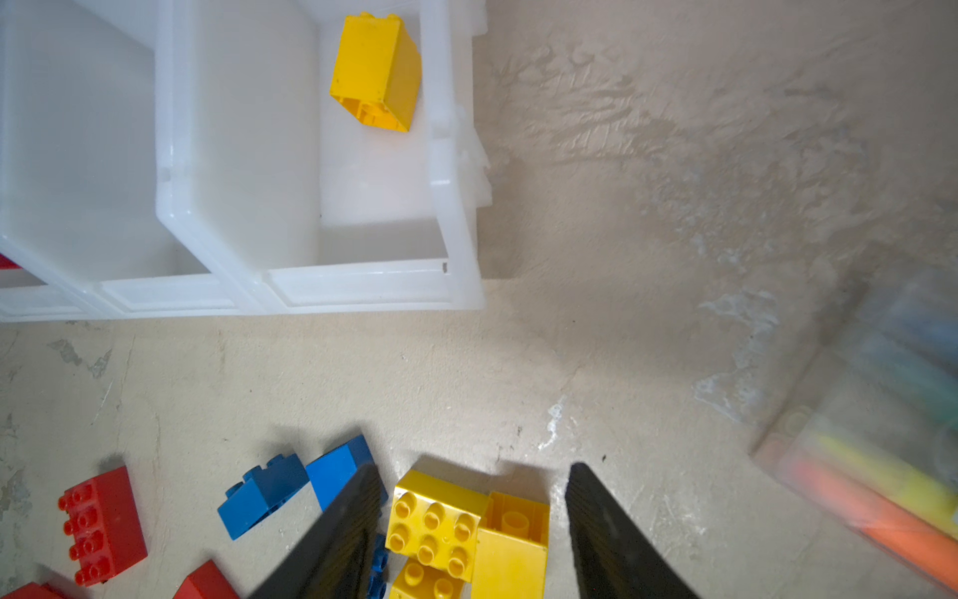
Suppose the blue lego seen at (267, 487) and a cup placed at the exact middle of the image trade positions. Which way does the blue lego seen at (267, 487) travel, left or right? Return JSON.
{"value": "right"}

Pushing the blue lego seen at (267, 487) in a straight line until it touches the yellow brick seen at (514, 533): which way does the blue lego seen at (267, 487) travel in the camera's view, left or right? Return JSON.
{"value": "right"}

